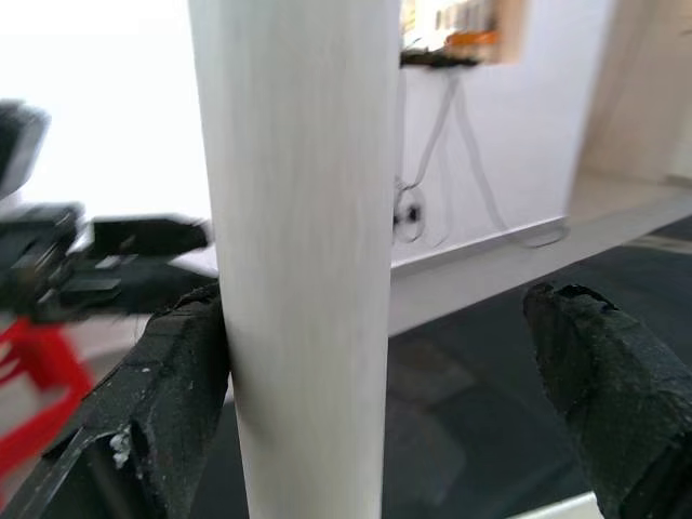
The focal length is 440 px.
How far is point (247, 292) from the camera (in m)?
0.076
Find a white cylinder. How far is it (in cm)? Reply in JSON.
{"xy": [296, 75], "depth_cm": 6.2}
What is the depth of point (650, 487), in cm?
6.3
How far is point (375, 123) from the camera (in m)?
0.068
